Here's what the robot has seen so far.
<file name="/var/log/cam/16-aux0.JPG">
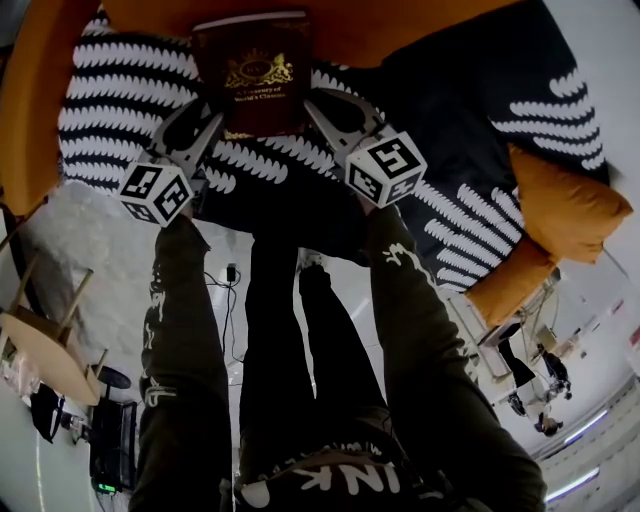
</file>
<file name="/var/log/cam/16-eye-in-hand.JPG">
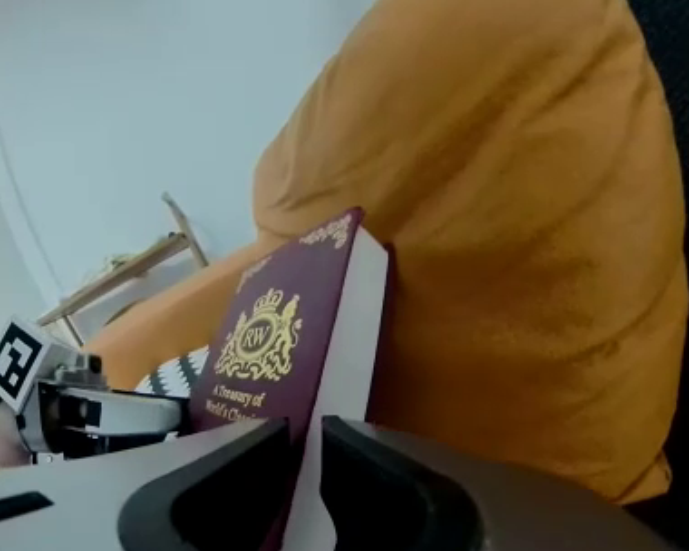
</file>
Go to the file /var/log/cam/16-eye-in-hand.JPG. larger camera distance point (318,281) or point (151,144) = point (151,144)
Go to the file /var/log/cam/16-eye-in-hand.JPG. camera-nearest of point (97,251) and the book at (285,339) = book at (285,339)
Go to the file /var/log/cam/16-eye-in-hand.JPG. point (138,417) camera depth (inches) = 6.2
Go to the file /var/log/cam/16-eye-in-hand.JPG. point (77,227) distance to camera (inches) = 32.4
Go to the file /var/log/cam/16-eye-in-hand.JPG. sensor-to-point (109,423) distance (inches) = 5.8
